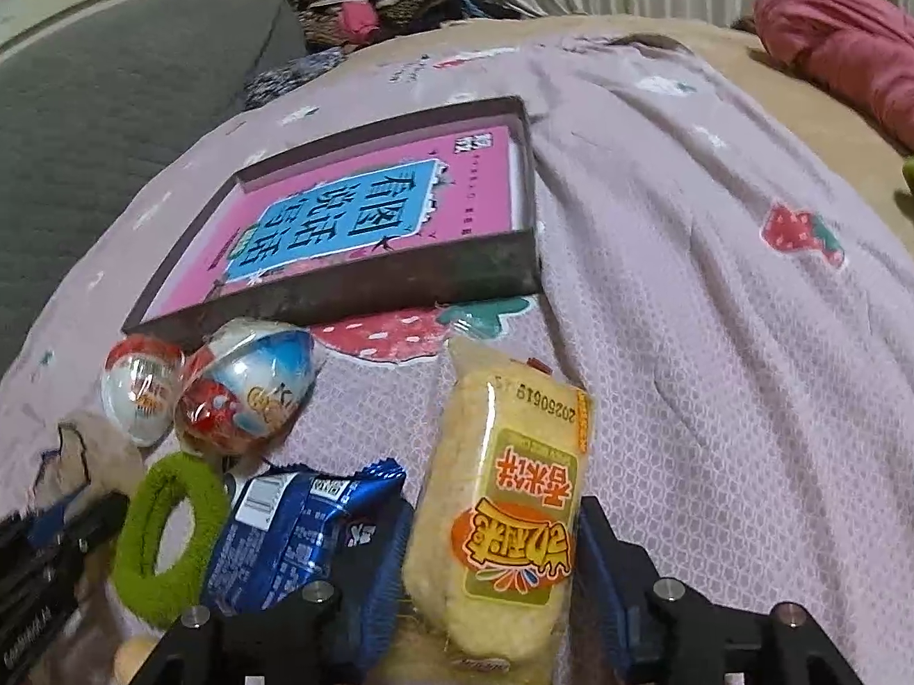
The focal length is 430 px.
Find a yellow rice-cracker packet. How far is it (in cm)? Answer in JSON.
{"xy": [506, 504], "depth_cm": 10.3}
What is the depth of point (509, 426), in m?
0.111
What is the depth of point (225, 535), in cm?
12.3
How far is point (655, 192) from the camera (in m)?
0.229
